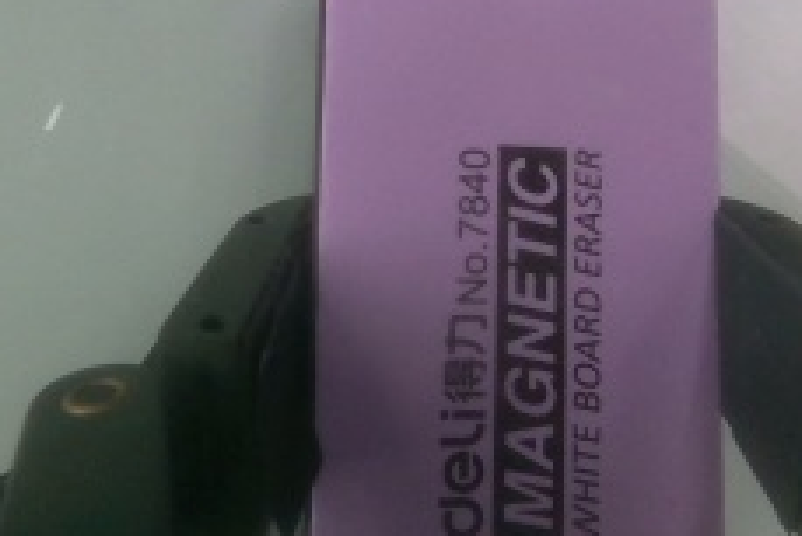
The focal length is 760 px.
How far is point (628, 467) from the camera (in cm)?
8.1
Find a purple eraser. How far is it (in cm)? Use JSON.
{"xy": [520, 499], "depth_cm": 7.9}
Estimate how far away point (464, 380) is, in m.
0.079
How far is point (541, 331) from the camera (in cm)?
8.1
